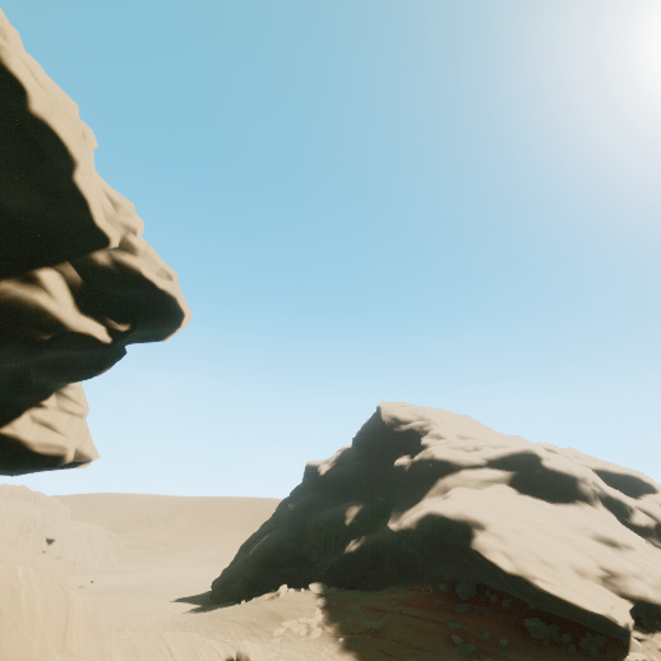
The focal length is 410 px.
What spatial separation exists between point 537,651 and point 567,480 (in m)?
14.4

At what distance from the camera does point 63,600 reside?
1598 cm

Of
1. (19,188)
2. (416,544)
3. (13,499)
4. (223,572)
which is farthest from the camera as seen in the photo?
(13,499)

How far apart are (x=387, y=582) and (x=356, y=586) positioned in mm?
3852

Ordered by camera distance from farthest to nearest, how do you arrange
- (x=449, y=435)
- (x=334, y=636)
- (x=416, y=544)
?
(x=449, y=435) > (x=416, y=544) > (x=334, y=636)

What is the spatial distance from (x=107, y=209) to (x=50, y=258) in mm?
1448

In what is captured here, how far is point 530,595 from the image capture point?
1987cm

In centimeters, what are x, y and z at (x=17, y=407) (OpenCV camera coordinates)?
(-726, 186, 1009)

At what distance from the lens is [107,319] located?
999 cm

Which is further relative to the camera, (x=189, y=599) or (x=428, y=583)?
(x=189, y=599)

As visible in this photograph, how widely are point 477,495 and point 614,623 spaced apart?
1138cm

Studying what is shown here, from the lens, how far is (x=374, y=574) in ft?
99.1

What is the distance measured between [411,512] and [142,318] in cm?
2673

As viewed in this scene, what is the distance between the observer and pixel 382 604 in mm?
25165

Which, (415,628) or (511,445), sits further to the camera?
(511,445)

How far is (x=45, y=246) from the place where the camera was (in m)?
8.37

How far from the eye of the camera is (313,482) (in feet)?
170

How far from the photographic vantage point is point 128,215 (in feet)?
31.1

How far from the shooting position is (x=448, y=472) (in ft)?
111

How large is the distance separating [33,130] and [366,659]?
24.7m

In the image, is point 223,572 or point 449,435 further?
point 223,572

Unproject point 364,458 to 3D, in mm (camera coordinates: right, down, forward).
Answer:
(4006, 14545, 44987)

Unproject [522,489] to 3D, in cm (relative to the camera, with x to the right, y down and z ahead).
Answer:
(1485, 1227, 2967)
